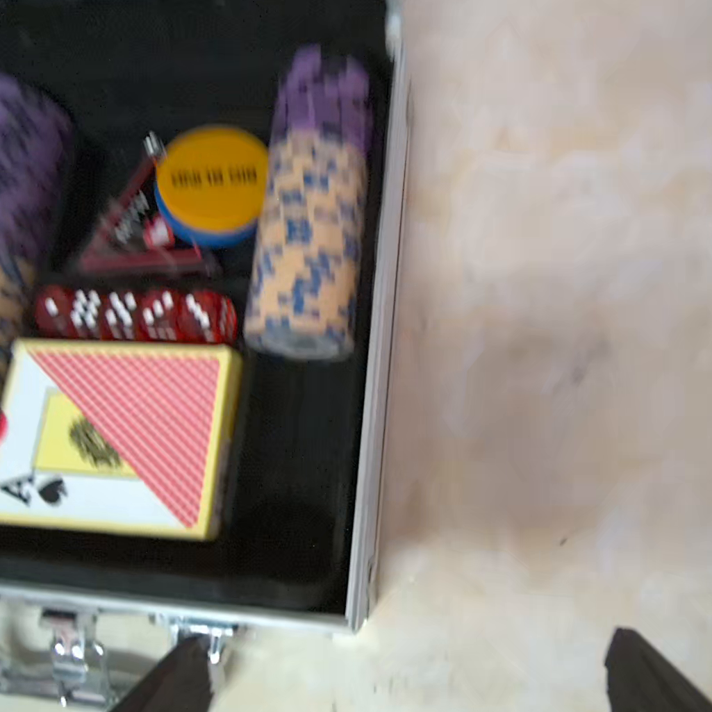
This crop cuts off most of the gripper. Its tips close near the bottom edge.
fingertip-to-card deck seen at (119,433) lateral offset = Left: 103 millimetres.
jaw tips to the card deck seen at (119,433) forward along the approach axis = 87 millimetres.
